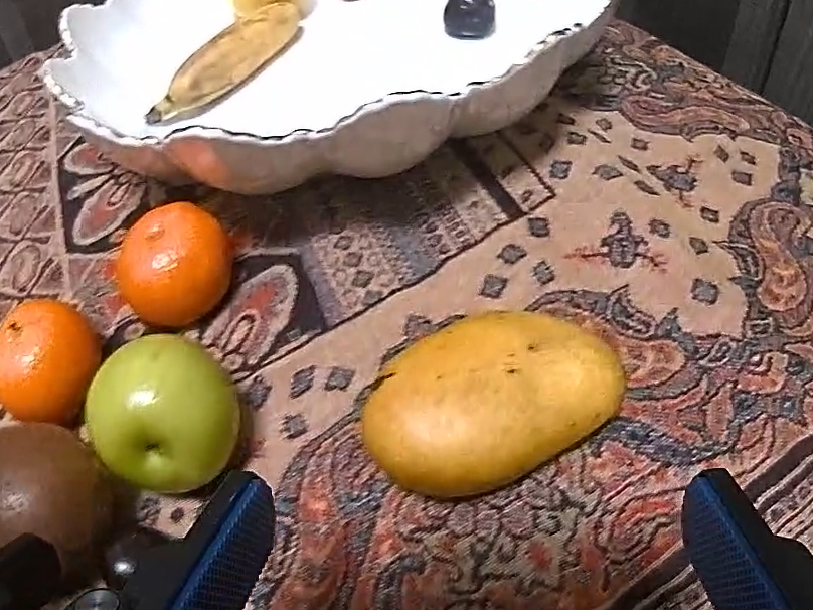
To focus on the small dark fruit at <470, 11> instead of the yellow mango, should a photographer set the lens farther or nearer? Farther.
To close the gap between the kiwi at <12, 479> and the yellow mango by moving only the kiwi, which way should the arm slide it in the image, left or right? Right.
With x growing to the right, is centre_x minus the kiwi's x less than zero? No.
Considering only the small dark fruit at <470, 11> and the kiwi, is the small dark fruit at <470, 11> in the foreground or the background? The background.
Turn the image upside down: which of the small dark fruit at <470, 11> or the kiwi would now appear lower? The small dark fruit.
